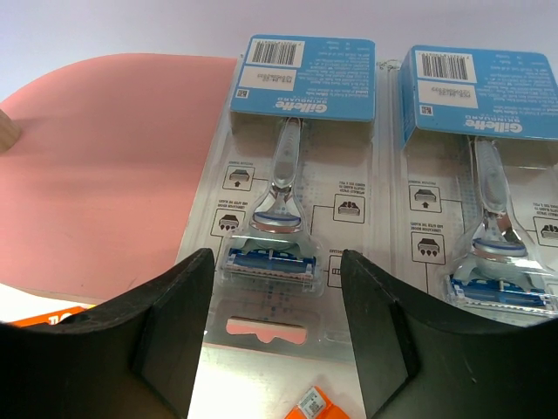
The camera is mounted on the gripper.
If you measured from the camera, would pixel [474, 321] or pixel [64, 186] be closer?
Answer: pixel [474, 321]
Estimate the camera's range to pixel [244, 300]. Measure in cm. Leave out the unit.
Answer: 16.0
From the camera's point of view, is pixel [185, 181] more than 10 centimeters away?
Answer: Yes
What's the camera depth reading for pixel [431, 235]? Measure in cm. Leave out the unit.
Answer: 17.2
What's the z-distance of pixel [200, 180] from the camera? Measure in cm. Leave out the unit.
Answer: 19.4
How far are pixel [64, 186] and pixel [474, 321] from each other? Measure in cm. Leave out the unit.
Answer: 20.8
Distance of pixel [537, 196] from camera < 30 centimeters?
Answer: Yes
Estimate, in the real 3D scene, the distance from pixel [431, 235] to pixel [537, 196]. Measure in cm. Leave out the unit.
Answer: 6.3
